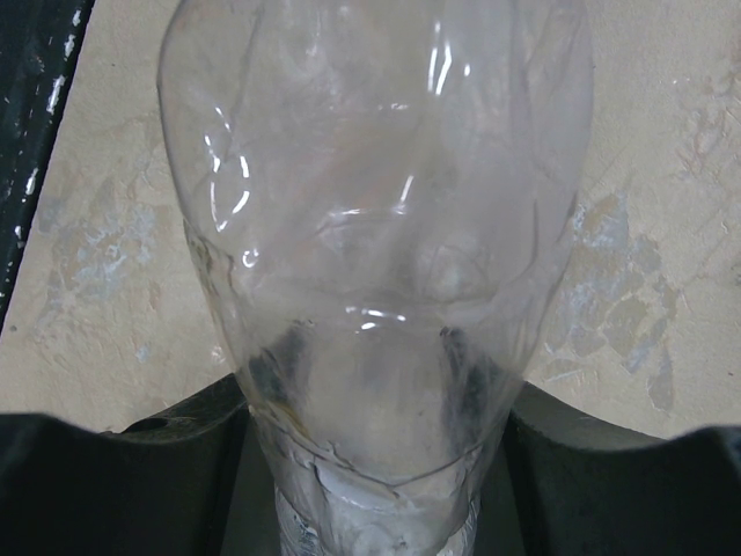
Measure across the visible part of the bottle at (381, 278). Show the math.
Physical size: about 18.1 cm
Opposite edges: (199, 278), (559, 278)
Size in the image = 559 - 199 = 360 px
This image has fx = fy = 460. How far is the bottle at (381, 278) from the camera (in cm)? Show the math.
Depth = focal length * physical size / size in the image = 460 * 18.1 / 360 = 23.1 cm
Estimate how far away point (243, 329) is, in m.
0.23
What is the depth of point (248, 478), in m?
0.08
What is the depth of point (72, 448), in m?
0.04
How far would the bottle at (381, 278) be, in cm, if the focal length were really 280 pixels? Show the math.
Depth = focal length * physical size / size in the image = 280 * 18.1 / 360 = 14.1 cm
